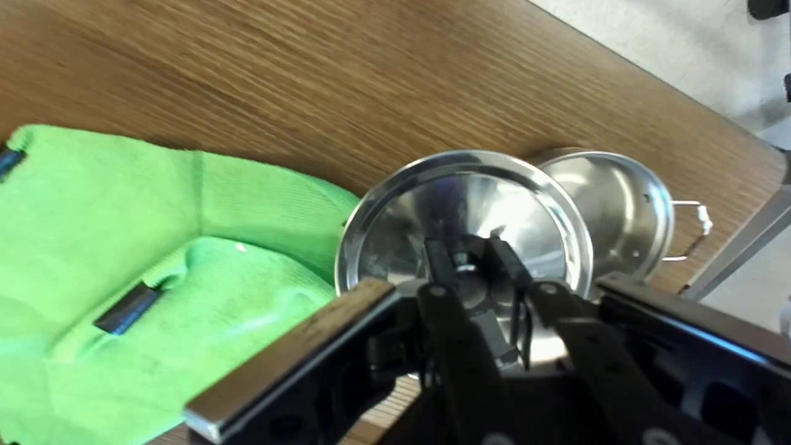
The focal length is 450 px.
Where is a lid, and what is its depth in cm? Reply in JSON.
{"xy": [468, 192], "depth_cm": 17.2}
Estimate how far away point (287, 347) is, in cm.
10.2
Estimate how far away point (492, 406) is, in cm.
7.7
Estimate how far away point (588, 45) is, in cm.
23.4
